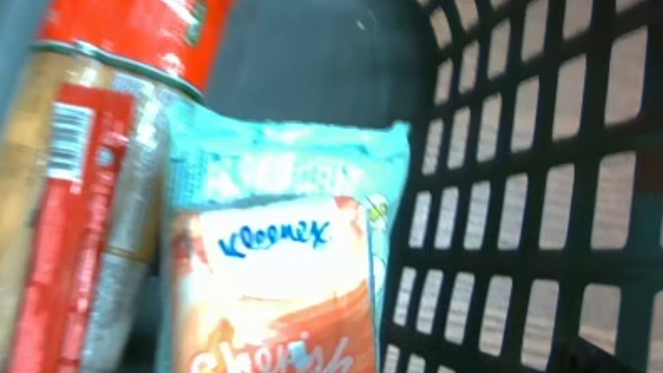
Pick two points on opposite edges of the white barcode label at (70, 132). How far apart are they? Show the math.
True size ~ 3.1 cm
Edges: (65, 178), (74, 106)
Apparent size = sqrt((74 - 65)**2 + (178 - 106)**2) = 73 px
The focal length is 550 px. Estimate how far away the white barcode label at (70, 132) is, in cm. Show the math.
Distance from the camera = focal length * true size / apparent size = 550 * 3.1 / 73 = 23.4 cm
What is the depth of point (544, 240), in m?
0.169
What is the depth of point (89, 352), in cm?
22.1
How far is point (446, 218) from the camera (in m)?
0.232
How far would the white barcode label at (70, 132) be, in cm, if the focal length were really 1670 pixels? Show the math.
Distance from the camera = focal length * true size / apparent size = 1670 * 3.1 / 73 = 70.9 cm
